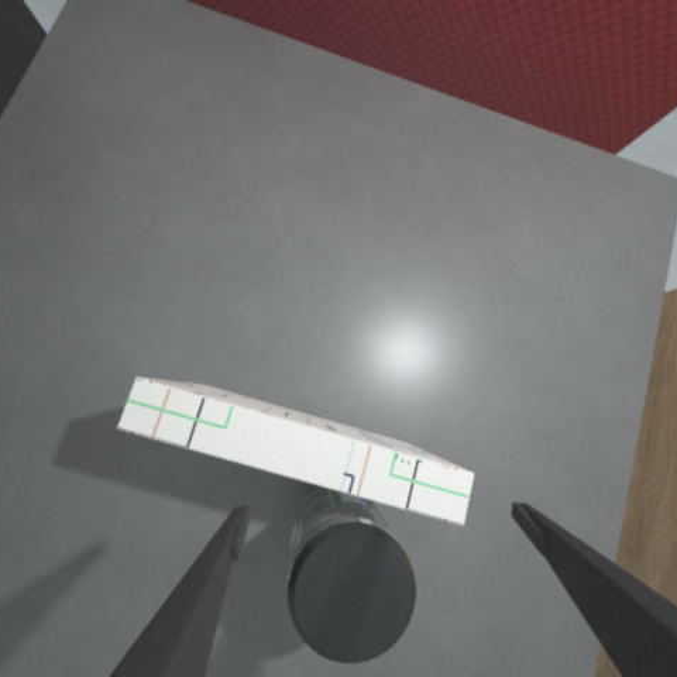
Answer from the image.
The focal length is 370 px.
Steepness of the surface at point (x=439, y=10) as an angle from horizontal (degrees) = 90 deg
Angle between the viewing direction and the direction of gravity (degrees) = 10 deg
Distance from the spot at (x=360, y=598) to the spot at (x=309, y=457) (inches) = 4 in
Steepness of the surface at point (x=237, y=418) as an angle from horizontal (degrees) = 0 deg
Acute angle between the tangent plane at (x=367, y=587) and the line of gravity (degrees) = 90 deg
